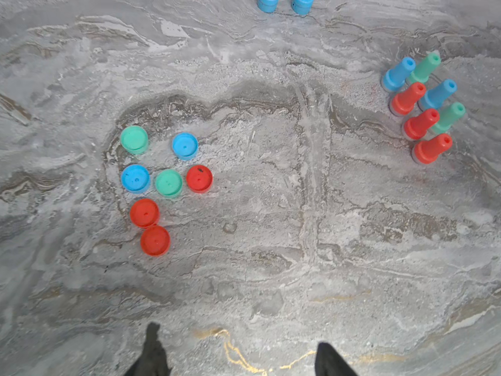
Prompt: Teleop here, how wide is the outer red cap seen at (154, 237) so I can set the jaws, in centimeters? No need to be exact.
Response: Something like 3 cm.

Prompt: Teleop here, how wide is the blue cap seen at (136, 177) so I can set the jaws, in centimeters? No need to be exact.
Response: Something like 3 cm.

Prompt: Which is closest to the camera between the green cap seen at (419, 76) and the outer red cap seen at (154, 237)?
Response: The outer red cap, I think.

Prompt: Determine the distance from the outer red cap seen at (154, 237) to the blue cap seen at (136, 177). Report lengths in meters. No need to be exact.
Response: About 0.06 m.

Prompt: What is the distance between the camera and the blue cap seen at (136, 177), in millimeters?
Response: About 249 mm.

